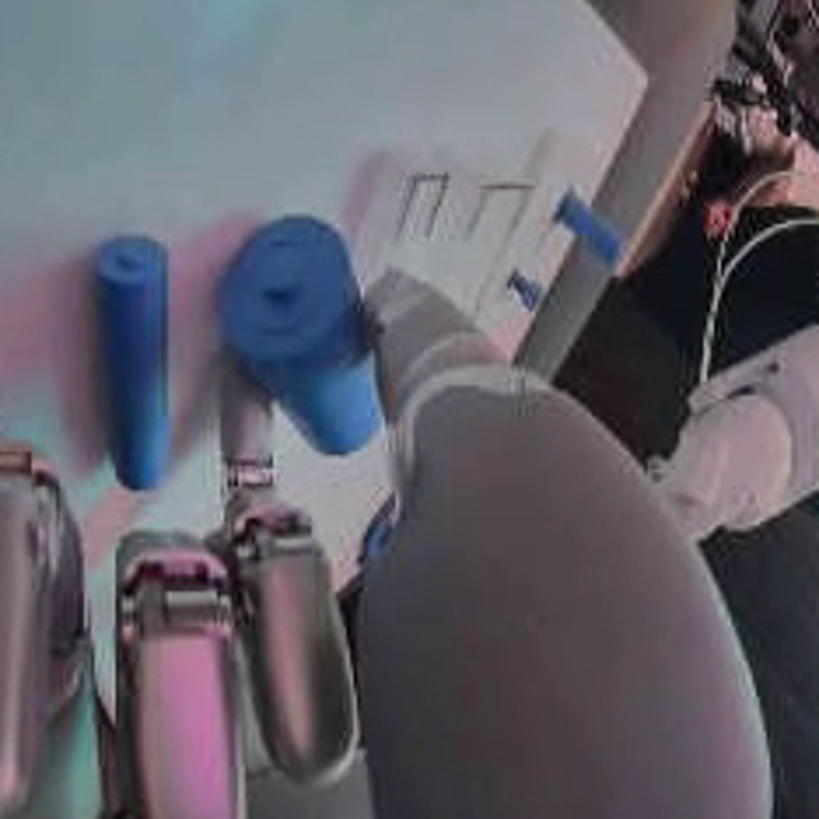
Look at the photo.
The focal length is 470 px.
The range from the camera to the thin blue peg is 85 millimetres.
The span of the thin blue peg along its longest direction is 48 millimetres.
